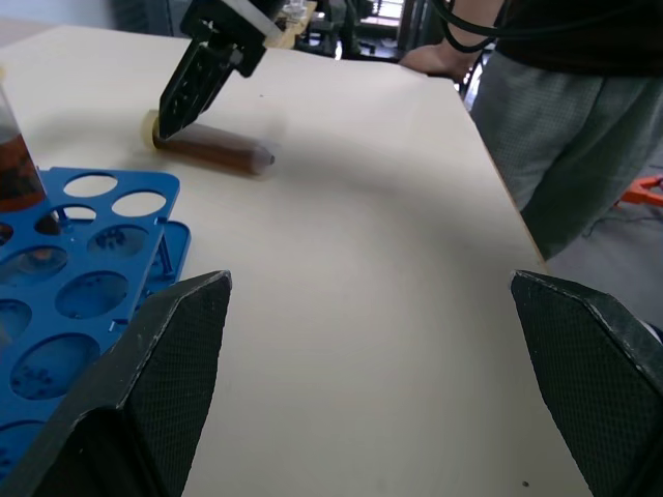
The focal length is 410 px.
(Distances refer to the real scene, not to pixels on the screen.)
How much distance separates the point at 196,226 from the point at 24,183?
9.9 centimetres

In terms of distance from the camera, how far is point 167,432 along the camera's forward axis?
66 mm

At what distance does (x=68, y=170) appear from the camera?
0.243m

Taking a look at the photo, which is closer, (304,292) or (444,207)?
(304,292)

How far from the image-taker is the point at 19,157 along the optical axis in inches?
7.93

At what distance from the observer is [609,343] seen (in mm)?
67

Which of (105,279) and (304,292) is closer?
(105,279)

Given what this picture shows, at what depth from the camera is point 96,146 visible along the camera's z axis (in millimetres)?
350

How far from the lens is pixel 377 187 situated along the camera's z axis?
0.333 metres

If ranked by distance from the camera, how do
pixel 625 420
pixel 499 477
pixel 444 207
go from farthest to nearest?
pixel 444 207, pixel 499 477, pixel 625 420

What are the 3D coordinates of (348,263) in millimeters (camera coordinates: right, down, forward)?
(12, 9, 261)

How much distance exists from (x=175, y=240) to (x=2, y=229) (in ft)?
0.289

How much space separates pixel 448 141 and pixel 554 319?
37.1 centimetres

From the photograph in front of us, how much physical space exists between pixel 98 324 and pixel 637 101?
2.655ft

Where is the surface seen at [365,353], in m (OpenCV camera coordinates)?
(0.018, 0.054, 0.209)

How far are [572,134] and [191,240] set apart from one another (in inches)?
27.46

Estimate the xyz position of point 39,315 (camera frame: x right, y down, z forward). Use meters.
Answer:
(-0.116, 0.026, 0.160)

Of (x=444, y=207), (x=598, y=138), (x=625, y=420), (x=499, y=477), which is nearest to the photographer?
(x=625, y=420)

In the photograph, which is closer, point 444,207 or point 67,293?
point 67,293

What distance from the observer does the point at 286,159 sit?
358 millimetres

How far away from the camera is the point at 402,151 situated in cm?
39.1

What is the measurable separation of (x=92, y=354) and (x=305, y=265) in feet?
0.431

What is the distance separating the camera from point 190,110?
12.34 inches
